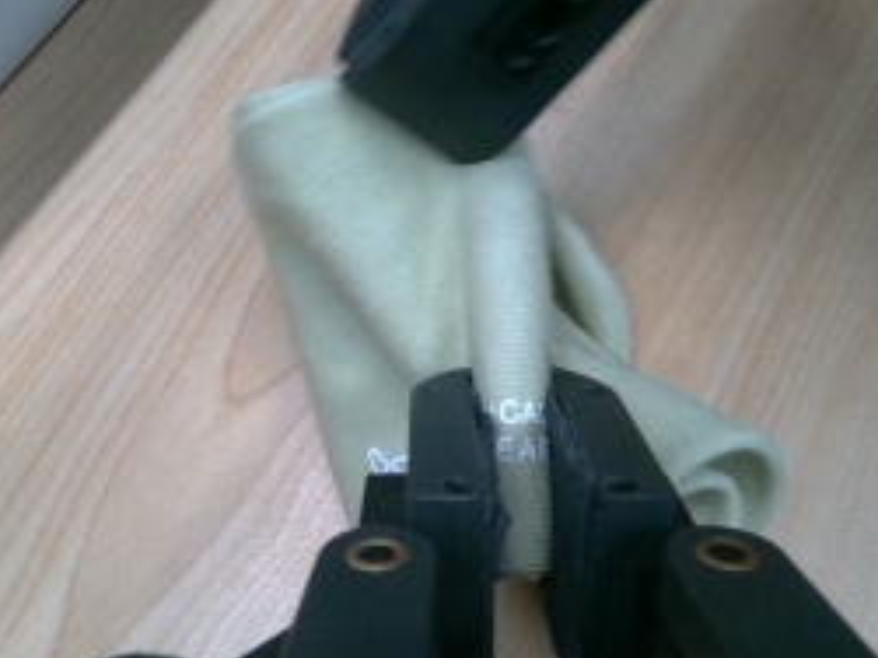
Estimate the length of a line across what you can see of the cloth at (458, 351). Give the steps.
True size ≈ 5.3 cm
Edge pixels: (329, 460), (590, 242)
Size in the image = √((590 − 329)² + (460 − 242)²) = 340 px
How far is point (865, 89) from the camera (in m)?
0.158
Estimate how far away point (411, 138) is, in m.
0.094
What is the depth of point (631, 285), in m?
0.146
